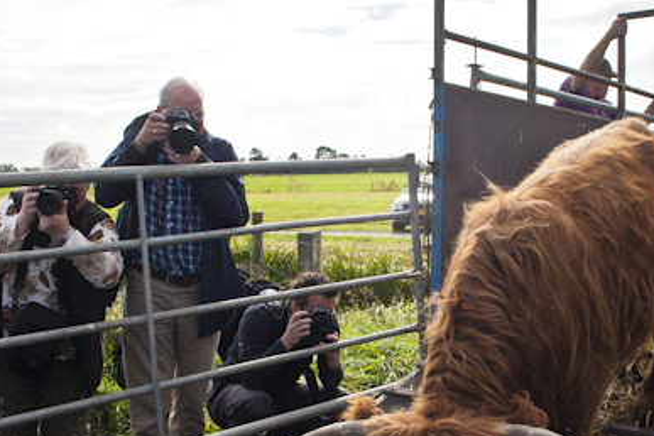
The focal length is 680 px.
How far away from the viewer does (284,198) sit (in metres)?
49.1

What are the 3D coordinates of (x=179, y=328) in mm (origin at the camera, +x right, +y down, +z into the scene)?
(-817, 625, 3896)

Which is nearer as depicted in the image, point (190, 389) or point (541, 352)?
point (541, 352)

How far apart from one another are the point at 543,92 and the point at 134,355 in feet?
12.2

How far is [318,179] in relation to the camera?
74603 millimetres

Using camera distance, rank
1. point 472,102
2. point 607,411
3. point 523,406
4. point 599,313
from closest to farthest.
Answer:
point 523,406
point 599,313
point 607,411
point 472,102

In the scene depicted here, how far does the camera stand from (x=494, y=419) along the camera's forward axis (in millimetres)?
2433

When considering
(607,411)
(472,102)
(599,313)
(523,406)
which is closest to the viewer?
(523,406)

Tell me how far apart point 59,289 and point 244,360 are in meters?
1.28

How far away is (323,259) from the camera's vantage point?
1109 cm

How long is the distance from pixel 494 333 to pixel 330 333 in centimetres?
160

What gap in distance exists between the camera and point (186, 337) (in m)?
3.91

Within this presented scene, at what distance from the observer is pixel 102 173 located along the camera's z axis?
3356 mm

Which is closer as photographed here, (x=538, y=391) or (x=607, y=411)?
(x=538, y=391)

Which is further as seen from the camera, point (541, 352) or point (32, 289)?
point (32, 289)

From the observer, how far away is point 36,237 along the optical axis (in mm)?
3449

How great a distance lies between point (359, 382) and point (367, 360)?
54 centimetres

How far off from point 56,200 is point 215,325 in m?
1.08

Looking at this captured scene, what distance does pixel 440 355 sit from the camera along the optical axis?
2750mm

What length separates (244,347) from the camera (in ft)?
14.3

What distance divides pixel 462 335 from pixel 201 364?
181 centimetres

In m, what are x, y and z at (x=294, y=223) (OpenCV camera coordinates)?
(-0.17, 0.04, 3.74)

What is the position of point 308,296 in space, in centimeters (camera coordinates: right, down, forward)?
(-11, 50, 433)
